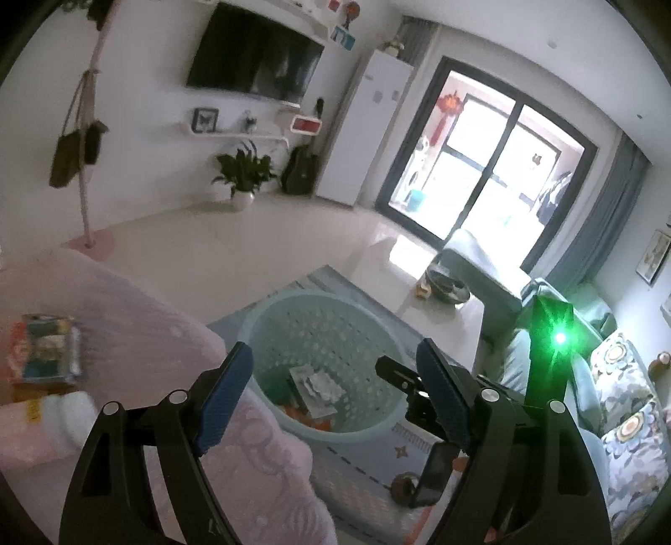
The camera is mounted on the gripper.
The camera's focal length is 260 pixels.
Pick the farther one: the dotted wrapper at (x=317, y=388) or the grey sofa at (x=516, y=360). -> The grey sofa is farther.
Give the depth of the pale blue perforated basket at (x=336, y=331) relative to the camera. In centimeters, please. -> It's 48.7 centimeters away.
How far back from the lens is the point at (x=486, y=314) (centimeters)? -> The point at (x=486, y=314) sits about 158.6 centimeters away.
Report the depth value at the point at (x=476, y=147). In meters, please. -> I'd estimate 2.473 meters.
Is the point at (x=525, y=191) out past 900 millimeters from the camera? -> Yes
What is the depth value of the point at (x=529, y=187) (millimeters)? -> 2075 millimeters, roughly.
